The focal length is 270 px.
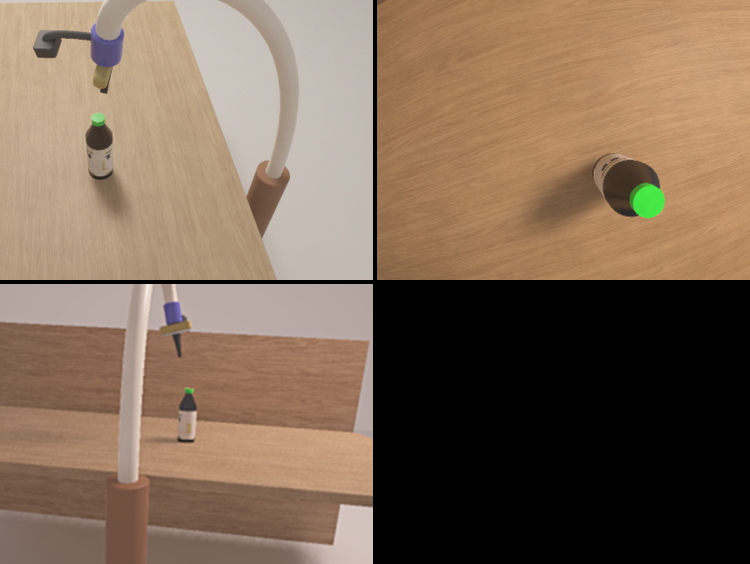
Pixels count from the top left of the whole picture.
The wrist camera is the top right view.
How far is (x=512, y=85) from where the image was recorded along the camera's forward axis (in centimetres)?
41.5

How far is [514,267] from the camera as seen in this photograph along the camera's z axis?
420mm

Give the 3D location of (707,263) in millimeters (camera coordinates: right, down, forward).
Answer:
(265, 229, 419)

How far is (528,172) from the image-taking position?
417 mm

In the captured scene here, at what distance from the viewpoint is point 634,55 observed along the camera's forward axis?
1.355ft

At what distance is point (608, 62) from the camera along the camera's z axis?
413 millimetres

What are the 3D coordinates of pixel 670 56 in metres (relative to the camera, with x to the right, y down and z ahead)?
(0.171, -0.143, 0.413)

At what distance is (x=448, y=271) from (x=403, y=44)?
0.41 m

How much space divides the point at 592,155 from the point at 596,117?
0.194 ft

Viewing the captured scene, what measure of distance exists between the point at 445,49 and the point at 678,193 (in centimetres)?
45.7

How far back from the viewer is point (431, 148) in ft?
1.37

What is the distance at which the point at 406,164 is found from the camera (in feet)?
1.37

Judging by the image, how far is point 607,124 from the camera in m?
0.41
